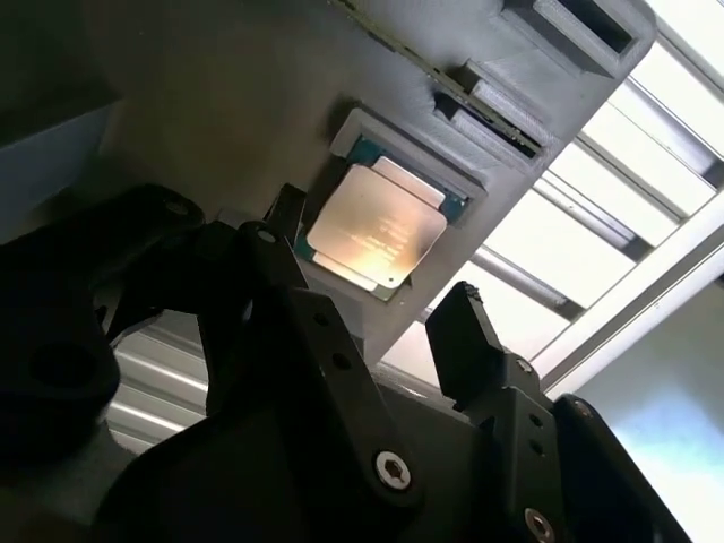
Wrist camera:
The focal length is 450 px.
The surface at (259,412) has a depth from the camera of 0.07 m.
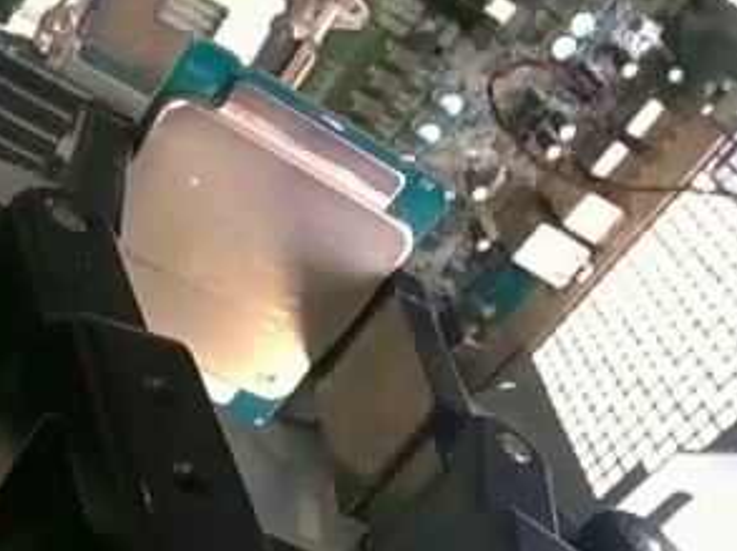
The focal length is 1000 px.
The surface at (172,431) has a depth from the camera of 0.08 m.
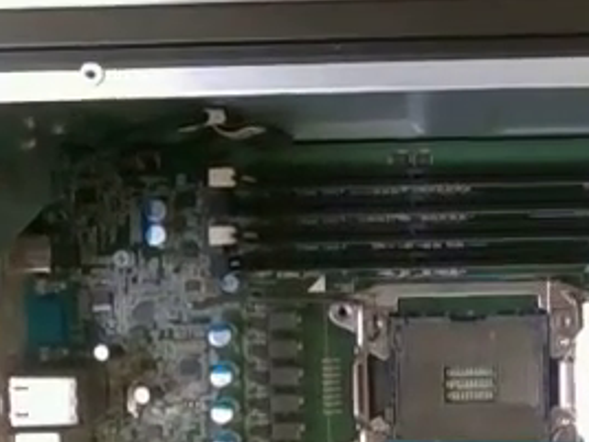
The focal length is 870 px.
The surface at (12,432) has a depth from the camera of 0.31 m.
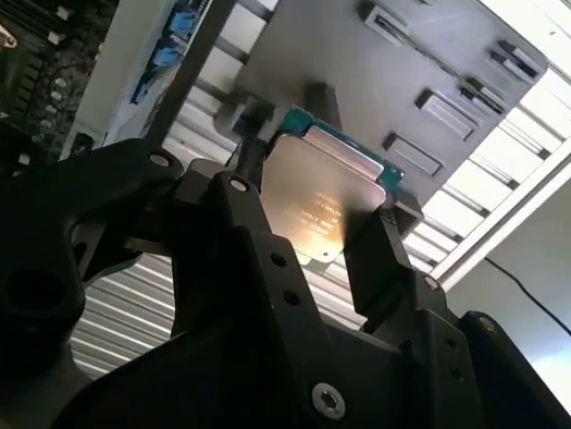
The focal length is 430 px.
The surface at (69,204) has a depth from the camera of 0.08 m.
